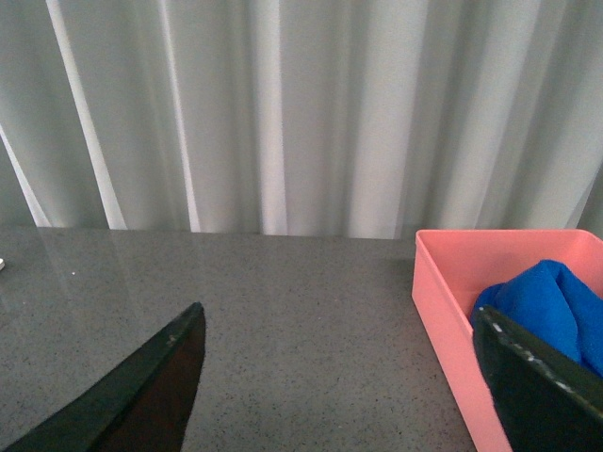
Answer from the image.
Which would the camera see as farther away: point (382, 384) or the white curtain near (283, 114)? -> The white curtain near (283, 114)
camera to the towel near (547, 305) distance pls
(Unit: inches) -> 15.8in
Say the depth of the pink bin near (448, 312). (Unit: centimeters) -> 39.6cm
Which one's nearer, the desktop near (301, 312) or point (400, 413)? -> Point (400, 413)
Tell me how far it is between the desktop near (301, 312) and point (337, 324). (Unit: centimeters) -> 5.4cm
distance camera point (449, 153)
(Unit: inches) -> 25.5in
